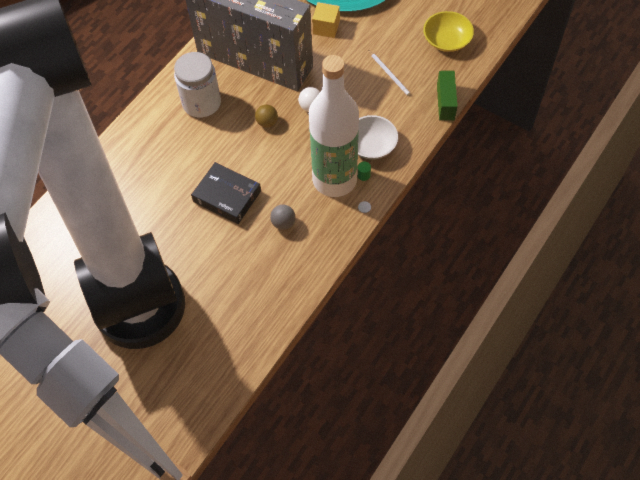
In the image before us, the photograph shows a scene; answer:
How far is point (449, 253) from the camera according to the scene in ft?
6.954

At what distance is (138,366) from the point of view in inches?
52.11

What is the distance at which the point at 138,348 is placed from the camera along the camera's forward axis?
52.40 inches

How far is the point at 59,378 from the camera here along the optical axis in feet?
2.701

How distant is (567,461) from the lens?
6.162ft

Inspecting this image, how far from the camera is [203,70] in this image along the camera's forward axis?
4.778ft

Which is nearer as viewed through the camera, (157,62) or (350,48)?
(350,48)

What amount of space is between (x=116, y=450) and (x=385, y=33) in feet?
2.900

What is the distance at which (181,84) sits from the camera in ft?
4.807

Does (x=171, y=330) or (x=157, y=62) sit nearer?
(x=171, y=330)

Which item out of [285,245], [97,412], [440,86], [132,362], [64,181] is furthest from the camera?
[440,86]

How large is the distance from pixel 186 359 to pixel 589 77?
5.015 feet

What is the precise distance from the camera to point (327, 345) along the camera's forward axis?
2.015 m

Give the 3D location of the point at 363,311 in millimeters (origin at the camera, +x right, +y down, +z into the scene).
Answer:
(103, 169, 2053)

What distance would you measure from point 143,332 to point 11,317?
1.568 ft

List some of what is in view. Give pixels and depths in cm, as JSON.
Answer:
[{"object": "block", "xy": [447, 95], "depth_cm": 149.9}, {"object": "box", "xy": [226, 193], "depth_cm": 143.4}]

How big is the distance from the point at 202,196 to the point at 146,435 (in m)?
0.634

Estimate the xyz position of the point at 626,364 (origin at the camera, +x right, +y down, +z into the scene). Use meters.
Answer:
(0.699, 0.284, 1.977)
